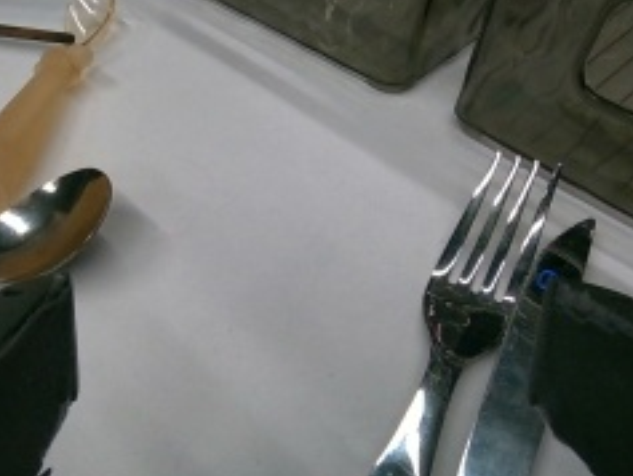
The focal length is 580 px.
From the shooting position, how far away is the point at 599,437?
0.272 feet

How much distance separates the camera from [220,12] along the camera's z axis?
0.851 ft

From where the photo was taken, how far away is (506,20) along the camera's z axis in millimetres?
179

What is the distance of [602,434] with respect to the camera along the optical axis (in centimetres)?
8.2

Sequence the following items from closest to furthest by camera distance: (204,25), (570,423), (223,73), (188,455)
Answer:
(570,423), (188,455), (223,73), (204,25)

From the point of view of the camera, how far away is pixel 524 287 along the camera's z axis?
166mm

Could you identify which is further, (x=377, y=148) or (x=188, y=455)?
(x=377, y=148)

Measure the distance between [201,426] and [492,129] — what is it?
13.6 centimetres

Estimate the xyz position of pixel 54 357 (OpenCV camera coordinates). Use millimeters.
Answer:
(-36, 16, 75)

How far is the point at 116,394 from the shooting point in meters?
0.139

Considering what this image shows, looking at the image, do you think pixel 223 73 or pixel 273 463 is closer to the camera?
pixel 273 463

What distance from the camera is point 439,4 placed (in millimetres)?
208

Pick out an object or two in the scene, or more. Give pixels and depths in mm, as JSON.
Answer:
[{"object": "shiny metal spoon", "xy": [36, 231], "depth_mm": 152}, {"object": "orange spoon", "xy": [20, 127], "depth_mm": 184}, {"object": "knife", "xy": [514, 391], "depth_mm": 143}, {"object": "fork", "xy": [460, 327], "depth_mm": 156}]

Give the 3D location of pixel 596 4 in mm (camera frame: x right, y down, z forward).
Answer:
(71, -60, 161)

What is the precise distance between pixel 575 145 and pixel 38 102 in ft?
0.578

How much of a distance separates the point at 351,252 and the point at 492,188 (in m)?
0.054

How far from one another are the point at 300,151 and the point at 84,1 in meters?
0.144

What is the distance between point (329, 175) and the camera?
0.195 meters
